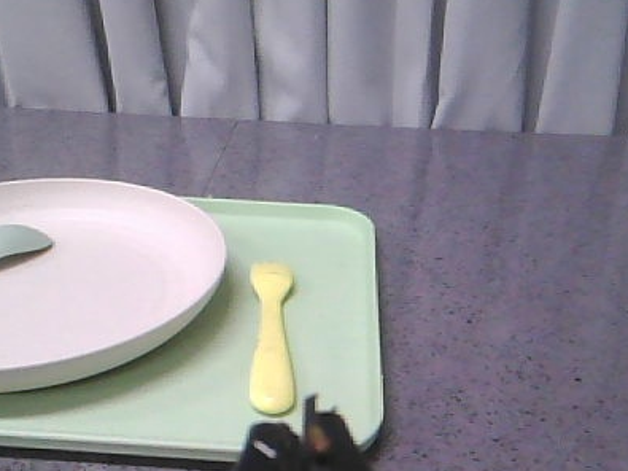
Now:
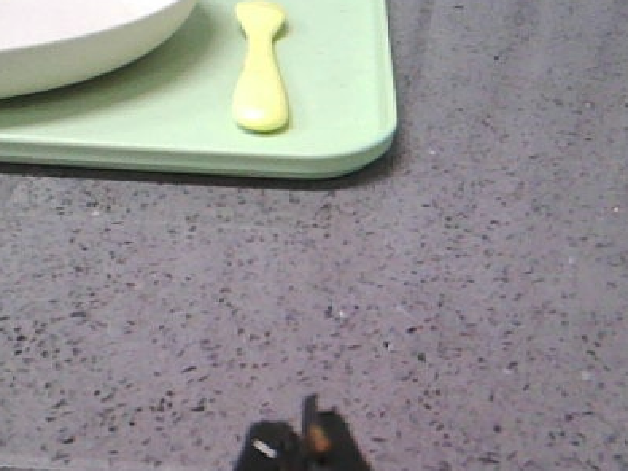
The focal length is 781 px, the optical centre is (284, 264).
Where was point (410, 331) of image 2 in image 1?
out of view
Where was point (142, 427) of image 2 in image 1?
out of view
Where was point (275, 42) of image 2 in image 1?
[284, 305]
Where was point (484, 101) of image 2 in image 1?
[457, 373]
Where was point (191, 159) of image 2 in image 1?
[215, 453]
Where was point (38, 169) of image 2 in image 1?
[90, 456]
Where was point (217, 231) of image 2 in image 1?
out of view
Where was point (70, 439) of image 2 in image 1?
out of view
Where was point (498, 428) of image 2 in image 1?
out of view
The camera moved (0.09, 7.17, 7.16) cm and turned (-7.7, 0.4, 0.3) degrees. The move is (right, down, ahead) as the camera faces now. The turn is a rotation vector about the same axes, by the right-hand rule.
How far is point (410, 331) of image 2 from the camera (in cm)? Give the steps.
In image 1: out of view, so can't triangulate
Estimated depth ~ 21.4 cm
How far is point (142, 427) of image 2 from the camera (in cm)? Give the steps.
In image 1: out of view, so can't triangulate
Estimated depth ~ 18.4 cm
